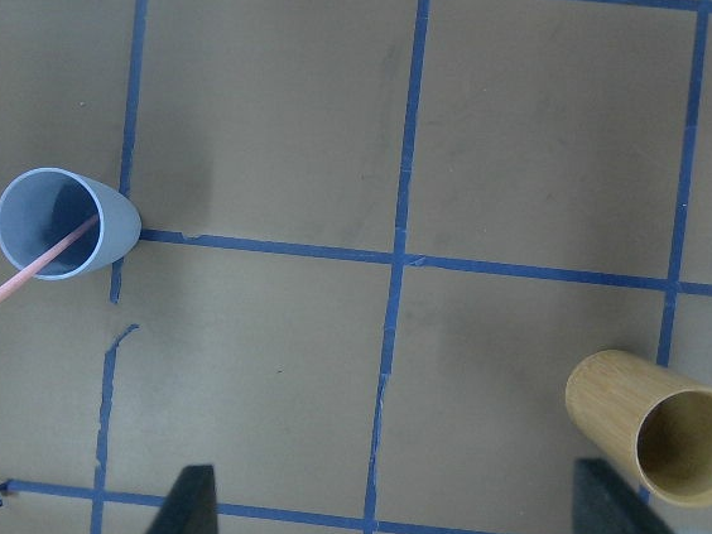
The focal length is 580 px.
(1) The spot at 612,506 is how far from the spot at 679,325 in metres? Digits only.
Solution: 0.449
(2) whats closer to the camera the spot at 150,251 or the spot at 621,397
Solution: spot at 621,397
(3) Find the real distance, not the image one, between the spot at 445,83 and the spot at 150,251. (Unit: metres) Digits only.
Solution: 0.297
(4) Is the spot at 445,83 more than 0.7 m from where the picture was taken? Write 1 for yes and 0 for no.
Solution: 0
